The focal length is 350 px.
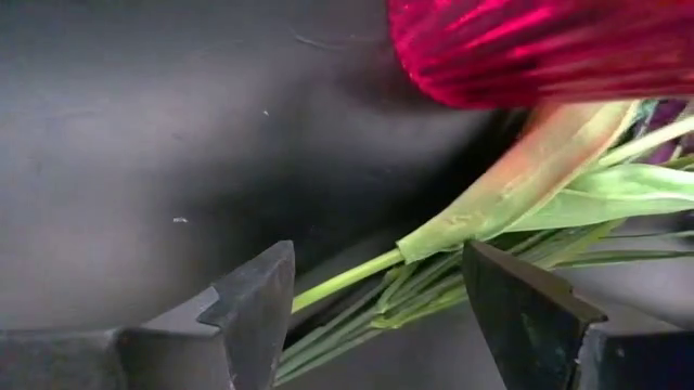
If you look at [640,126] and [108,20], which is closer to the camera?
[108,20]

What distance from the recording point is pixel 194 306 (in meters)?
0.065

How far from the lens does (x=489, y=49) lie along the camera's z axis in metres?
0.080

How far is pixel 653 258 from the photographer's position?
0.508 feet

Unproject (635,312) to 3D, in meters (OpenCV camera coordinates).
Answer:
(0.052, 0.022, 0.064)

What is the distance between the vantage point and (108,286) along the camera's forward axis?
0.115 metres

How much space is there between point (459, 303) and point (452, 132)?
2.62 inches

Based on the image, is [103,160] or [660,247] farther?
[660,247]

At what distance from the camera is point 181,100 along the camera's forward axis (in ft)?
0.351

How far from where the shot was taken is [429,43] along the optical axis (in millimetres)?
98

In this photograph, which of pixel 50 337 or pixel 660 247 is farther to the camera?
pixel 660 247

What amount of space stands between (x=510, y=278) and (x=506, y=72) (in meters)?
0.048

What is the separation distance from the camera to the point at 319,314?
129mm

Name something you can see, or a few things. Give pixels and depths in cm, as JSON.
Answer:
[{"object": "red vase", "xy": [543, 43], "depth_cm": 6.9}]

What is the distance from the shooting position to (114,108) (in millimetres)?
105

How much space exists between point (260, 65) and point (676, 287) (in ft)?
0.660

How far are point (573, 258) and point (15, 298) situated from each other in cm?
20.2

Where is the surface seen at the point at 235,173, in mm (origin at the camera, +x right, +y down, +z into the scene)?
(-38, -7, 114)
